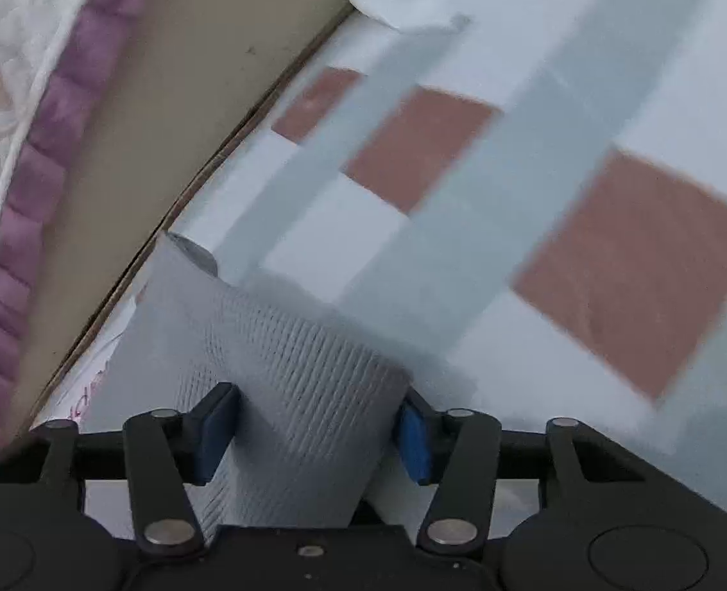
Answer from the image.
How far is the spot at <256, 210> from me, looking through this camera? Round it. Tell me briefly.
From the viewpoint of this photo, the spot at <256, 210> is 12 in away.
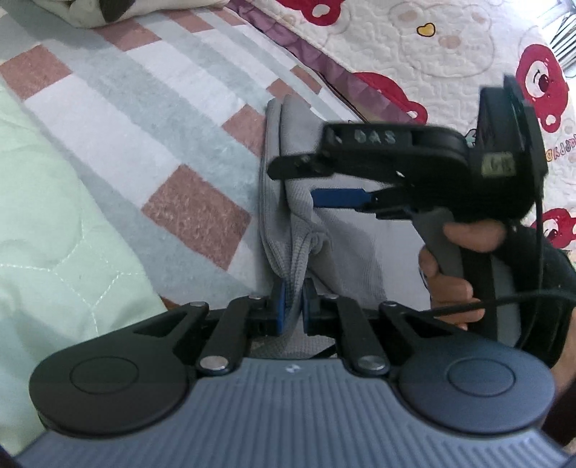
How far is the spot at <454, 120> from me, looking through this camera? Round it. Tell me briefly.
From the viewpoint of this photo, the spot at <454, 120> is 20 in away.
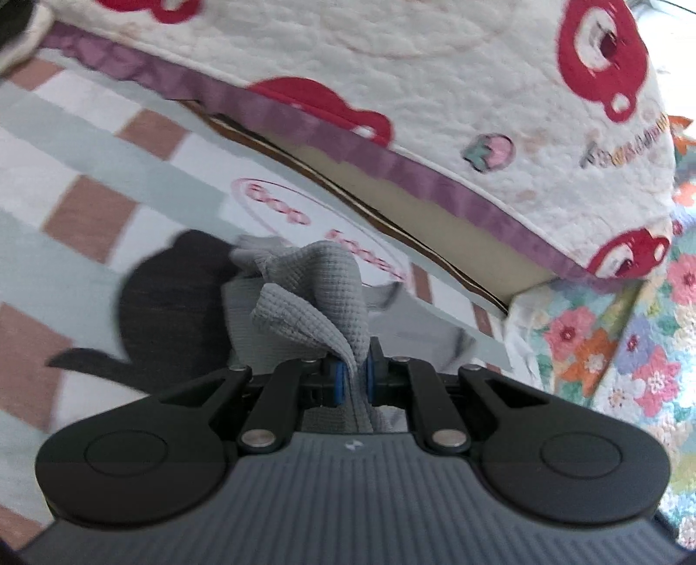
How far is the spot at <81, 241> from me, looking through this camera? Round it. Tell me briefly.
From the viewpoint of this photo, the spot at <81, 241> is 7 in away.
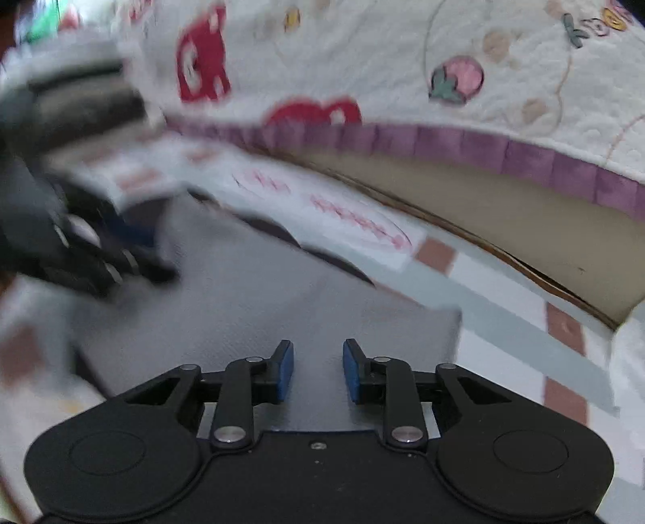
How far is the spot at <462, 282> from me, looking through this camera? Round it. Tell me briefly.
From the viewpoint of this photo, the spot at <462, 282> is 12 in away.
